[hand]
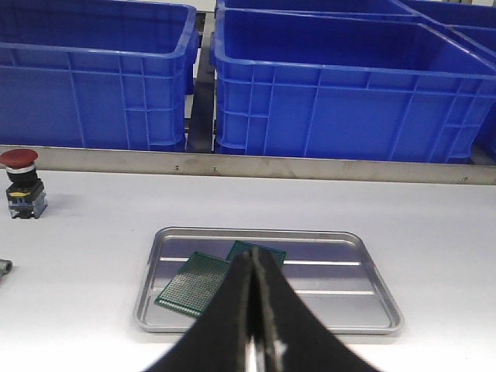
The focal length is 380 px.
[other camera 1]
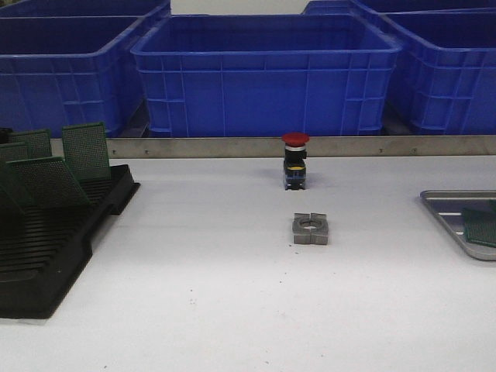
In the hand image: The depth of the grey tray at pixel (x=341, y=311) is 35cm.
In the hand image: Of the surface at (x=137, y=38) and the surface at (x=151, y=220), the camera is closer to the surface at (x=151, y=220).
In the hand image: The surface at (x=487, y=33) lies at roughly 83cm from the camera.
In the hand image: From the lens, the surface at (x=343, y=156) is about 60cm away.
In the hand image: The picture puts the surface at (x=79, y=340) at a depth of 31cm.
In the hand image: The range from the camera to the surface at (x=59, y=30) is 76cm.
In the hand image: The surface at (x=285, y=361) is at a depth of 6cm.
